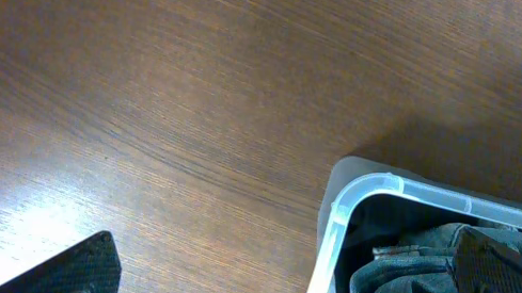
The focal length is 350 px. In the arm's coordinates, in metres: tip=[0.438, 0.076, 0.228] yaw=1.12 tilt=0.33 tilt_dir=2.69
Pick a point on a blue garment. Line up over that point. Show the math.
Blue garment: pixel (402, 285)
Where the gripper would land: (288, 130)
Gap right in the picture ≈ 0.071 m
Gap up in the picture ≈ -0.077 m
Picture right, in the arm's axes = (cos(yaw), sin(yaw)) = (cos(1.12), sin(1.12)) = (0.436, 0.900)
Picture up, in the arm's axes = (-sin(yaw), cos(yaw)) = (-0.900, 0.436)
Move = gap right × picture right + gap up × picture up = 0.071 × (0.436, 0.900) + (-0.077) × (-0.900, 0.436) = (0.100, 0.030) m
Goal = tip + move = (0.438, 0.076) + (0.100, 0.030) = (0.538, 0.106) m
Distance to move = √(0.100² + 0.030²) = 0.104 m
Lined up before moving (within 0.02 m)? 0.104 ≥ 0.02, so no
